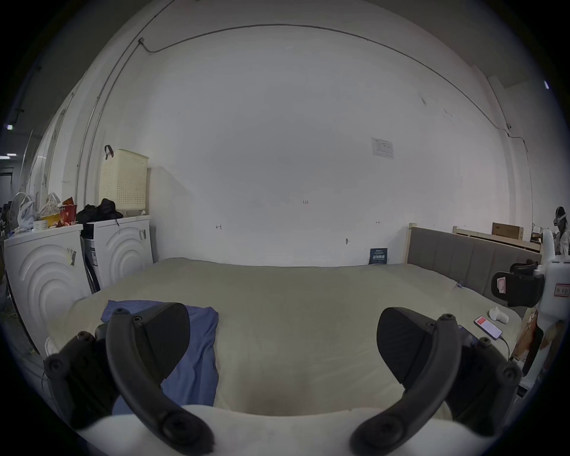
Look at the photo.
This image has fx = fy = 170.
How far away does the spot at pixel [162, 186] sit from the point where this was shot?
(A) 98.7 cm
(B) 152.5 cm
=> A
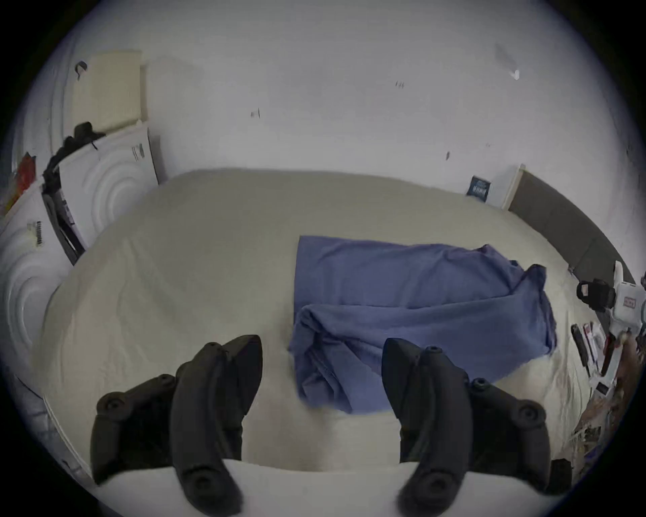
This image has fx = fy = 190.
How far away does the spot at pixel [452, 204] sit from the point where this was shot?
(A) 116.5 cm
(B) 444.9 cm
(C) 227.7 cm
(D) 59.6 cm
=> D
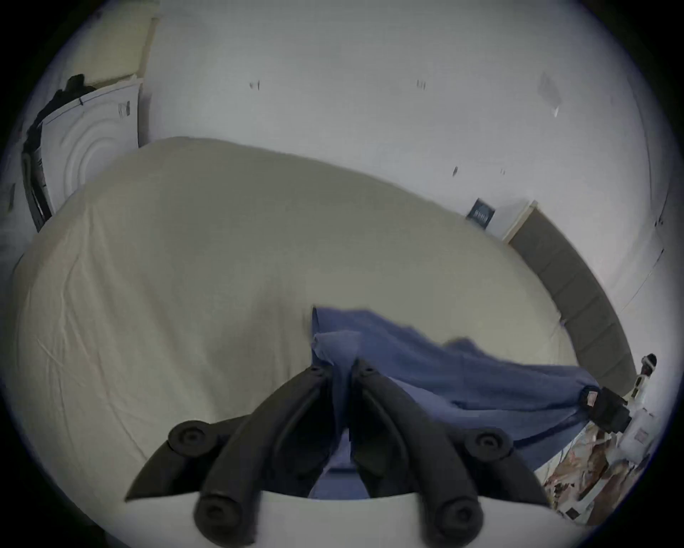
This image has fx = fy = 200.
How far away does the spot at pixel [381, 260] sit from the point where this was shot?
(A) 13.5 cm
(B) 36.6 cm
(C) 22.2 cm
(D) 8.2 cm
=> B
